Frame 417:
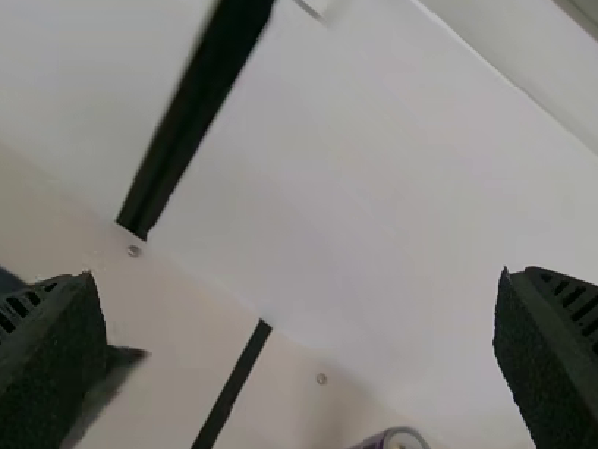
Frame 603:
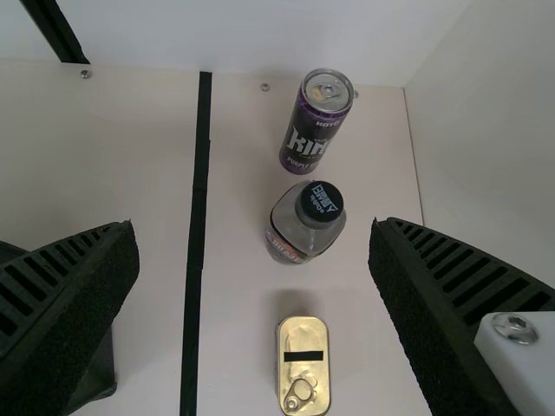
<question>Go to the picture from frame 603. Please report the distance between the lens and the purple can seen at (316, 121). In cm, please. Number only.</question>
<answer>34.9</answer>
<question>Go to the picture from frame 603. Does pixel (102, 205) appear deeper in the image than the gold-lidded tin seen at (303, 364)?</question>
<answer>Yep.</answer>
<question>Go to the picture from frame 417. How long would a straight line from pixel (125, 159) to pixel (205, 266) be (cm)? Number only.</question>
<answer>14.3</answer>
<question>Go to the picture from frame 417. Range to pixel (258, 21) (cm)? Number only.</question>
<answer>42.8</answer>
